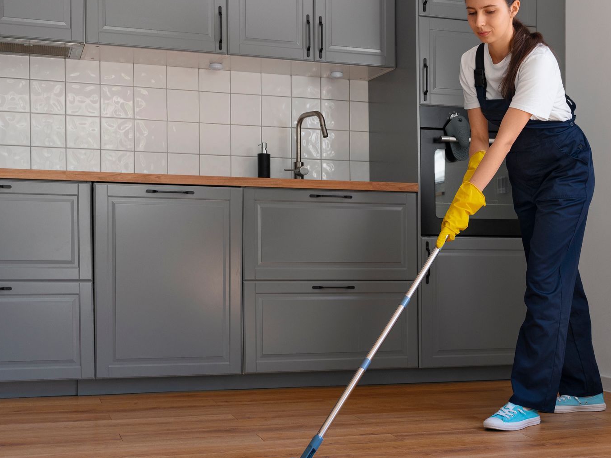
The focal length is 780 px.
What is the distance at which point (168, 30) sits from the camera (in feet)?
10.7

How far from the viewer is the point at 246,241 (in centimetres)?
302

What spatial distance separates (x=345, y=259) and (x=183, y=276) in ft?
2.11

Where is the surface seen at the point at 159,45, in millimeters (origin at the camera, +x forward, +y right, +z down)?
(3249, -605, -765)

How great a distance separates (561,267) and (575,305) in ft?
0.85

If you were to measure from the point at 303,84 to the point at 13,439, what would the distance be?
85.0 inches

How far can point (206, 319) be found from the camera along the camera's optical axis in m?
2.98

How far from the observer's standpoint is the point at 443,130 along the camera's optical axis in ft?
10.8

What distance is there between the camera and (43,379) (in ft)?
9.26

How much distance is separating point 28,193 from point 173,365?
0.82m

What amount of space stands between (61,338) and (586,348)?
6.03 feet

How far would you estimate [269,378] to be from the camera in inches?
122

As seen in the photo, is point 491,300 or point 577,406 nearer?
point 577,406

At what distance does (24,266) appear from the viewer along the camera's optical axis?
9.25 ft

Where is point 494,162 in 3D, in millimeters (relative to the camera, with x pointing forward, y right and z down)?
(2208, 544, -192)

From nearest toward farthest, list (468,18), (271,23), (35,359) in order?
(468,18), (35,359), (271,23)

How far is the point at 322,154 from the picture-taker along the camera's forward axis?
3.72 m

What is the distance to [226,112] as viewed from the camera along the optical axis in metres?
3.60

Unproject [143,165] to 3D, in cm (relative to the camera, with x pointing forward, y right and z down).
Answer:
(348, -72, -28)

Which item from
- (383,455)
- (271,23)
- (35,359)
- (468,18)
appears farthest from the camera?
(271,23)

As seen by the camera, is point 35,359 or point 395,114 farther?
point 395,114

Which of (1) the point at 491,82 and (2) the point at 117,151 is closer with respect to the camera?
(1) the point at 491,82

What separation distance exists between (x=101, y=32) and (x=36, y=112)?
49 centimetres
